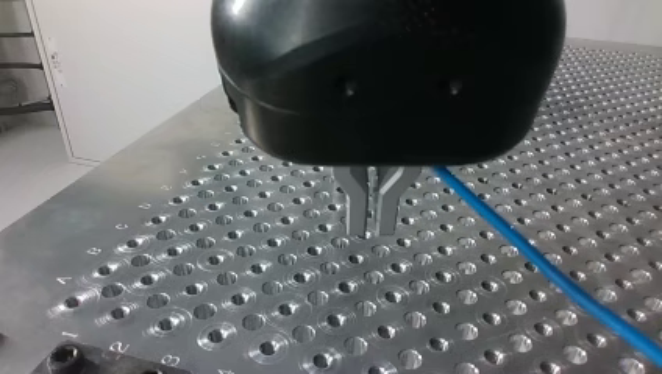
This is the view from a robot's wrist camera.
Question: I want to know how far point 605,159 is from the camera. Measure in centimetres.
Answer: roughly 33.1 centimetres

Question: Give me the range from the camera to point 205,303. Measure in centimetres.
Answer: roughly 19.0 centimetres

Question: Please tell me the depth of point 505,324 as seen from the camera. Measure in centimetres.
Answer: roughly 19.0 centimetres

Question: Does point 219,187 lie farther from the camera than point 203,257?
Answer: yes

Question: How far is point 155,259 from me, looking through this camera, in centimetres?
Answer: roughly 21.1 centimetres

Question: How far apart are point 205,303 and point 219,187 in real space, point to point, in centimetres?
Answer: roughly 9.2 centimetres

Question: Tell me the distance from the viewpoint to point 63,267. Measure in centimetres.
Answer: roughly 20.3 centimetres

